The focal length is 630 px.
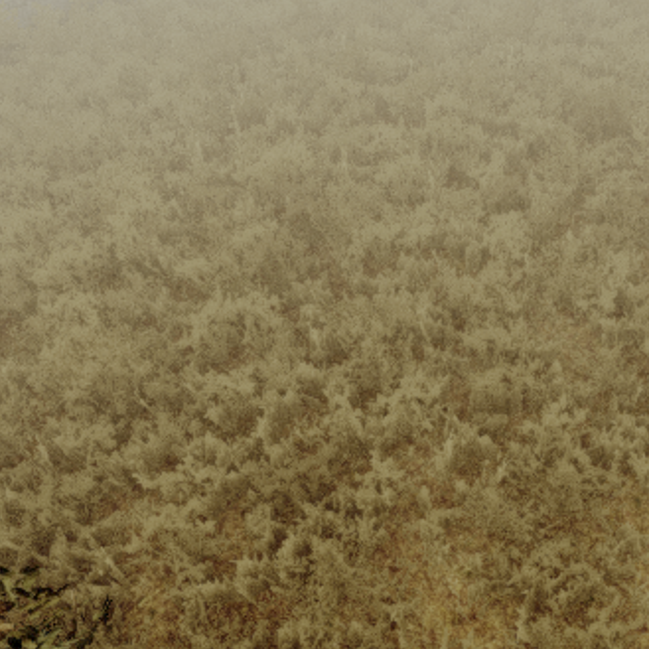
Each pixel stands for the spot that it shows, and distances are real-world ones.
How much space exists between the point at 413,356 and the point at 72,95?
774 cm

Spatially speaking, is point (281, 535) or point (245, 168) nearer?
point (281, 535)

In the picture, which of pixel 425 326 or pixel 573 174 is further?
pixel 573 174

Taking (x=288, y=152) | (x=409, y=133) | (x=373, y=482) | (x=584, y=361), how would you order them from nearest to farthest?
(x=373, y=482)
(x=584, y=361)
(x=288, y=152)
(x=409, y=133)

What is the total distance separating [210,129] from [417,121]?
9.27ft

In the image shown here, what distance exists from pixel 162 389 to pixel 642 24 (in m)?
8.84

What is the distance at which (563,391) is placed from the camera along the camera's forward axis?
4.73m

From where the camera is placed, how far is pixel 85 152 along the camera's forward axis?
8953 mm

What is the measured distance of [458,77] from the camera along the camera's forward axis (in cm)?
825

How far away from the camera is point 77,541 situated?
481cm

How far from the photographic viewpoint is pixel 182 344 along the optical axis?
18.6ft

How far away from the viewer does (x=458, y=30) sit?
10581 mm

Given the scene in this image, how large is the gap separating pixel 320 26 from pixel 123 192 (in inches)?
228

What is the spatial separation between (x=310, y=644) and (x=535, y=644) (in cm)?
144

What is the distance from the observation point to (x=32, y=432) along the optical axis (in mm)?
5809

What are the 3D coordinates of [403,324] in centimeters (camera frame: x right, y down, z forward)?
(72, 1, 550)

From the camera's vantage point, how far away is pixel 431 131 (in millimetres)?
7957

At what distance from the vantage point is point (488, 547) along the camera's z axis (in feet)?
14.2

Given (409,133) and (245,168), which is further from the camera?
(409,133)

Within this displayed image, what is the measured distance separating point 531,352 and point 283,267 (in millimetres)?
2502

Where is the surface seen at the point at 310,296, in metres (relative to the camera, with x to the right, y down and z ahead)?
(-0.10, -0.26, 6.38)

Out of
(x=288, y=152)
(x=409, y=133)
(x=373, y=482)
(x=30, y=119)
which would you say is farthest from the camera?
(x=30, y=119)

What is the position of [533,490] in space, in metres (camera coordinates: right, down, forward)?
(1.45, 1.15, 4.16)
